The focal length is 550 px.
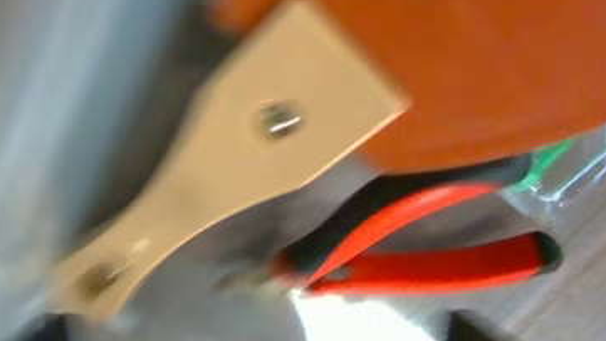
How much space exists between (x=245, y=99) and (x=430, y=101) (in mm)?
42

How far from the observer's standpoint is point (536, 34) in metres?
0.110

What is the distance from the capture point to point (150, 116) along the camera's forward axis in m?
0.170

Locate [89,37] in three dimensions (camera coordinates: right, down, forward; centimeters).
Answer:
(-6.4, -4.0, 15.7)

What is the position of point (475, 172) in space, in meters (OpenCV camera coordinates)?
(0.042, 0.000, 0.136)

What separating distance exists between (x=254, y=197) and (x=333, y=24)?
49 mm

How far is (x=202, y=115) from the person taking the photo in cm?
13.2

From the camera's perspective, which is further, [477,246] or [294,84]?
[477,246]

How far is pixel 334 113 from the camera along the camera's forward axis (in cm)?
12.5

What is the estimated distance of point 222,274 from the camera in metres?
0.201

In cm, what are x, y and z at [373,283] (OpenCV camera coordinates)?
(2.3, 3.7, 18.3)

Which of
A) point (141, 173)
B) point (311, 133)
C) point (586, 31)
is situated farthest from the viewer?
point (141, 173)

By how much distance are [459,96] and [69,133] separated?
121mm

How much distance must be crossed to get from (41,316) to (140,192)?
0.241 ft

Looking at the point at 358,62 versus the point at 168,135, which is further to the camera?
the point at 168,135

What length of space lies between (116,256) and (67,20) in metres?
0.071

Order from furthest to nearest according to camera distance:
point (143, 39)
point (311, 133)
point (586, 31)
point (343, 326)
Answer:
point (343, 326), point (143, 39), point (311, 133), point (586, 31)

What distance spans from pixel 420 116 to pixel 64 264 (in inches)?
4.60

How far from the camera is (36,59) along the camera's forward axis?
15.9 centimetres

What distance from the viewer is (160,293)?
0.671ft

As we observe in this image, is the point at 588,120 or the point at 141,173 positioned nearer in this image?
the point at 588,120

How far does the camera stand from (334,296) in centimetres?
20.8

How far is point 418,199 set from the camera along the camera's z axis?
0.138 metres
